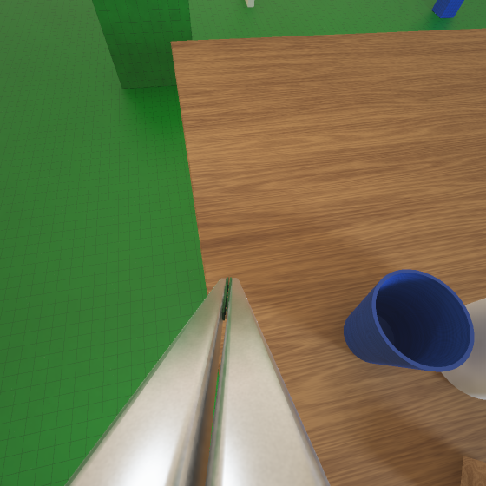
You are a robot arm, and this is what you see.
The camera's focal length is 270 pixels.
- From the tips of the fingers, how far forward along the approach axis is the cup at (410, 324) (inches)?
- 3.9 inches
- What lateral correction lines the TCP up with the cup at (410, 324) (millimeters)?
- 166 millimeters to the right
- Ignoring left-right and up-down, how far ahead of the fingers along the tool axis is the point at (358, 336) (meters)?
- 0.078 meters
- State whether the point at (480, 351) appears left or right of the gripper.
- right
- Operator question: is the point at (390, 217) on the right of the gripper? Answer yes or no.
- yes
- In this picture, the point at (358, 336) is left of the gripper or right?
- right
